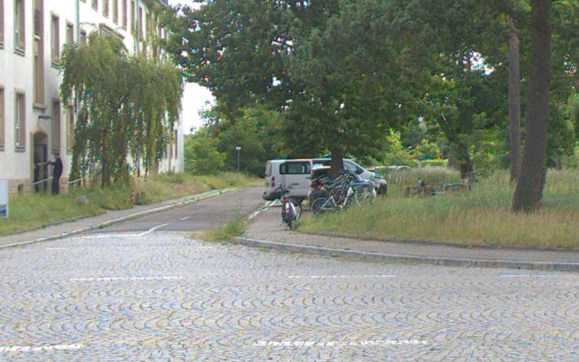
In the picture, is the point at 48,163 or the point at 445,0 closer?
the point at 445,0

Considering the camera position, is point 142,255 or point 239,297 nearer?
point 239,297

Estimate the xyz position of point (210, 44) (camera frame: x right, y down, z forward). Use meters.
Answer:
(-2.62, -4.40, 40.11)

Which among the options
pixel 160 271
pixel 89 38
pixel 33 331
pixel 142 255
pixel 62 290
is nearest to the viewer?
pixel 33 331

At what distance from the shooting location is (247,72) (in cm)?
3952

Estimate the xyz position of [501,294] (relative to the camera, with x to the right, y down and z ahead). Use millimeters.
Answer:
(2449, 1253, 13375)

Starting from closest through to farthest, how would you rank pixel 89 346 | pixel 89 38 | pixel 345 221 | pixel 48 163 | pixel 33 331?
1. pixel 89 346
2. pixel 33 331
3. pixel 345 221
4. pixel 48 163
5. pixel 89 38

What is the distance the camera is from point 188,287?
15119 millimetres

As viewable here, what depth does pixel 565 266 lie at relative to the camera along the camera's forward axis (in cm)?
1812

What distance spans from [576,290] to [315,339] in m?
4.27

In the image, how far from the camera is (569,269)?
17855mm

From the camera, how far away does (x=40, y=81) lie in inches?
1942

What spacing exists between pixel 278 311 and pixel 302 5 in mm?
30335

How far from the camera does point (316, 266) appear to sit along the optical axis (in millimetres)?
18386

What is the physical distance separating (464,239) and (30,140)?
28.9 meters

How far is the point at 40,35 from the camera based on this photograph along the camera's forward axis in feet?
162

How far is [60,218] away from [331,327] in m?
24.9

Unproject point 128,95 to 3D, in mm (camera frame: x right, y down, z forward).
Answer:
(-6822, -3506, 51323)

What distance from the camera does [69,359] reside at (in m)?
9.63

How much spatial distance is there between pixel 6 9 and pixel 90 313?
33058mm

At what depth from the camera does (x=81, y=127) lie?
50705 millimetres

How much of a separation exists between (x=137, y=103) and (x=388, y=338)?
133 ft

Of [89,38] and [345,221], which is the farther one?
[89,38]
